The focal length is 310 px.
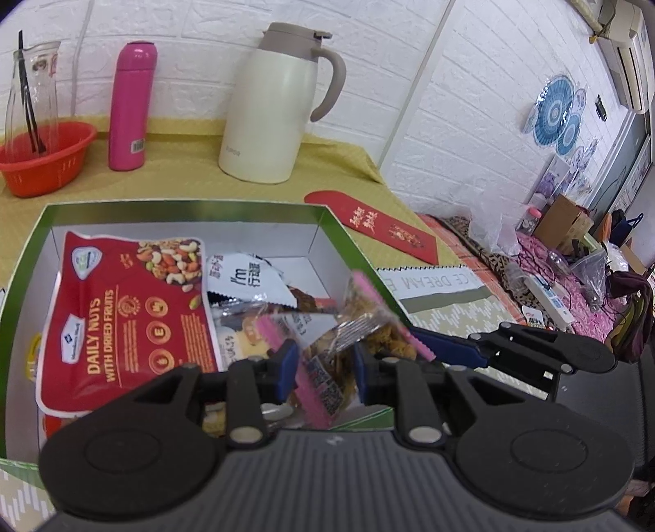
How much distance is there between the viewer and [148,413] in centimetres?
5.8

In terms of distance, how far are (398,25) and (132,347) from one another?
26.21 inches

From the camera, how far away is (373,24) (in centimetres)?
44.0

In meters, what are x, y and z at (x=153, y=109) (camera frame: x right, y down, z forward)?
(-0.311, -0.275, 0.392)

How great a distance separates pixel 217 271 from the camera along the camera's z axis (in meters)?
0.21

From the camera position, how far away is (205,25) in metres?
0.33

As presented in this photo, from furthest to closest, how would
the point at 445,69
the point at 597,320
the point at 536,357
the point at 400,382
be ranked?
the point at 597,320, the point at 445,69, the point at 536,357, the point at 400,382

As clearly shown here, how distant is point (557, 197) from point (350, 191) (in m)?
1.19

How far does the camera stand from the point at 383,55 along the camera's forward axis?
0.50 meters

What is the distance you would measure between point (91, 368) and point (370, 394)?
0.14 metres

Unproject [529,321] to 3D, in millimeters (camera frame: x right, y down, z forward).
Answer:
(427, 111, 576)

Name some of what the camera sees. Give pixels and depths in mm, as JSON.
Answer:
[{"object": "green box", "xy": [360, 262], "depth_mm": 263}]

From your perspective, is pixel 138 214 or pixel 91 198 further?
pixel 91 198

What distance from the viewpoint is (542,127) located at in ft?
2.76

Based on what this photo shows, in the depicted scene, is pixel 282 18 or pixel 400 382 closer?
pixel 400 382

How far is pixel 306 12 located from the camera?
383 millimetres

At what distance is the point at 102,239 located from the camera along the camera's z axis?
0.558 ft

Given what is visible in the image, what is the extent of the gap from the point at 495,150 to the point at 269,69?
76.9 cm
